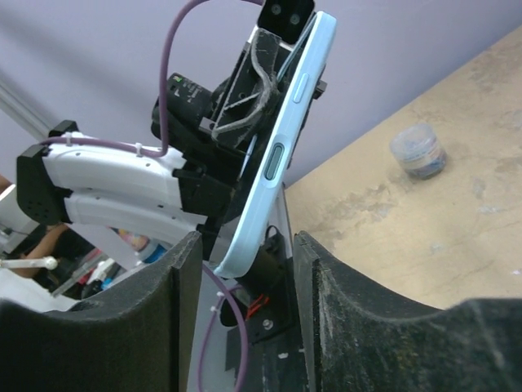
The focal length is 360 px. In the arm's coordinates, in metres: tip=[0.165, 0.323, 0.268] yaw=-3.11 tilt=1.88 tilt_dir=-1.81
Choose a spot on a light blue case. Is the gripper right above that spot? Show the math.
Light blue case: at (248, 237)
Going straight down, the gripper lands at: (247, 237)
Error right in the image ≈ -0.001 m
Error up in the image ≈ 0.003 m
Image right, in the arm's axes = (cos(yaw), sin(yaw)) = (cos(-3.11), sin(-3.11)) = (-1.000, -0.032)
Image up, in the arm's axes = (-sin(yaw), cos(yaw)) = (0.032, -1.000)
Move = error right * image right + error up * image up = -0.001 * (-1.000, -0.032) + 0.003 * (0.032, -1.000) = (0.001, -0.003) m
Goal = tip + move = (0.165, 0.323) + (0.001, -0.003) = (0.166, 0.320) m
Distance to move = sqrt(0.001^2 + (-0.003)^2) = 0.003 m
Lined up (within 0.02 m)? 0.003 < 0.02, so yes
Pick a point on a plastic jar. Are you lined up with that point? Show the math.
Plastic jar: at (416, 147)
Going straight down, the gripper lands at: (247, 237)
Error right in the image ≈ 0.123 m
Error up in the image ≈ 0.311 m
Image right, in the arm's axes = (cos(yaw), sin(yaw)) = (cos(-3.11), sin(-3.11)) = (-1.000, -0.032)
Image up, in the arm's axes = (-sin(yaw), cos(yaw)) = (0.032, -1.000)
Move = error right * image right + error up * image up = 0.123 * (-1.000, -0.032) + 0.311 * (0.032, -1.000) = (-0.113, -0.315) m
Goal = tip + move = (0.165, 0.323) + (-0.113, -0.315) = (0.052, 0.008) m
Distance to move = sqrt((-0.113)^2 + (-0.315)^2) = 0.335 m
Lined up (within 0.02 m)? 0.335 >= 0.02, so no
